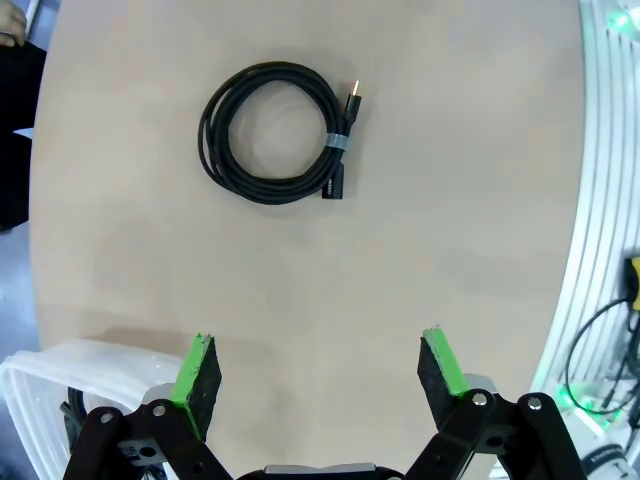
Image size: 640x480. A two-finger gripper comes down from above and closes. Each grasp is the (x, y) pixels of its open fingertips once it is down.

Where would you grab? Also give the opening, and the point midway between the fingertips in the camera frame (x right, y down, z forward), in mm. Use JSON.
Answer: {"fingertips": [[296, 104], [326, 67]], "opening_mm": 42, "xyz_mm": [-5, -138, 290]}

